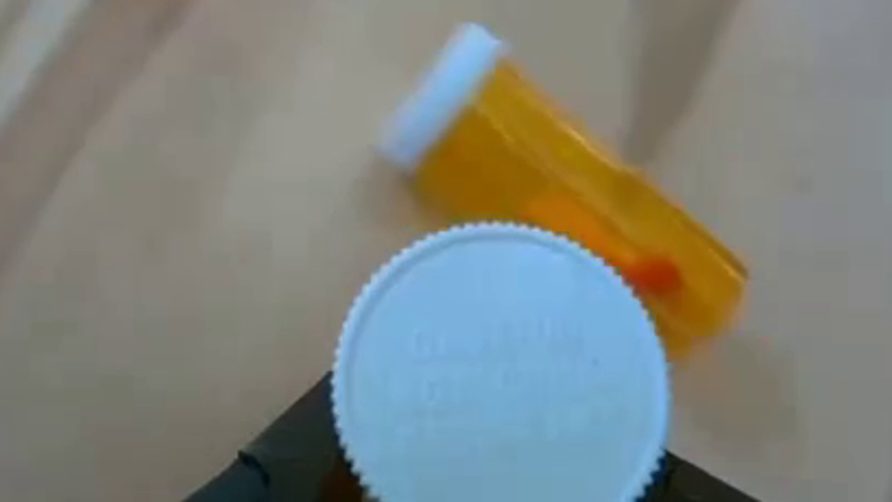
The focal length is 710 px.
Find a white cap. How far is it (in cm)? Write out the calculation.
Position in the image: (500, 365)
Endpoints: (334, 396), (668, 396)
Span in pixels = 668 - 334 = 334 px
Real span ≈ 2.8 cm
Depth = focal length * real span / span in pixels = 710 * 2.8 / 334 = 6.0 cm
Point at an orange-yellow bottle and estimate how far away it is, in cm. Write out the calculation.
Position in the image: (500, 158)
Endpoints: (424, 83), (700, 337)
Span in pixels = sqrt((700 - 424)^2 + (337 - 83)^2) = 375 px
Real span ≈ 6.3 cm
Depth = focal length * real span / span in pixels = 710 * 6.3 / 375 = 11.9 cm
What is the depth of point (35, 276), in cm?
11.4
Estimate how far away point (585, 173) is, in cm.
11.6
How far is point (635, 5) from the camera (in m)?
0.161
